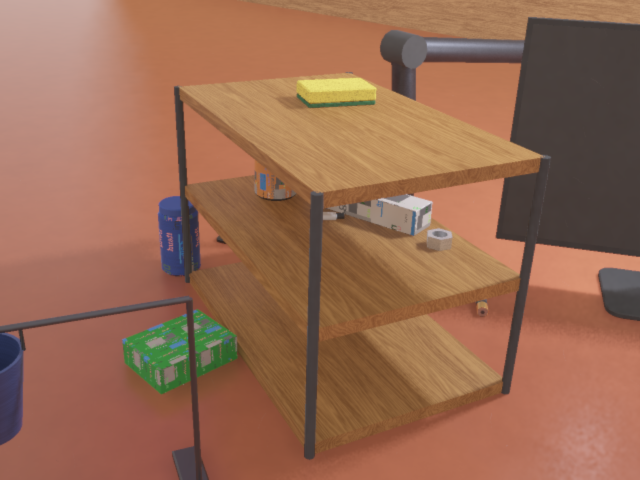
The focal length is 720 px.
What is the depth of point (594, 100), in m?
1.106
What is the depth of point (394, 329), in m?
1.074
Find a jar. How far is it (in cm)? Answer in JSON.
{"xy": [175, 237], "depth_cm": 120.2}
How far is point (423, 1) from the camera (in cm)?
365.0
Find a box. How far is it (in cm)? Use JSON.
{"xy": [170, 351], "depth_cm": 96.6}
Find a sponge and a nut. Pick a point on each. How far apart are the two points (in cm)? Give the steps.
Sponge: pixel (335, 92), depth ~ 99.4 cm
Nut: pixel (439, 239), depth ~ 95.2 cm
Gap in the image plane ~ 24.6 cm
Depth gap = 99.4 - 95.2 = 4.2 cm
Straight-line distance = sqrt(gap in the image plane**2 + depth gap**2) = sqrt(24.6**2 + 4.2**2) = 25.0 cm
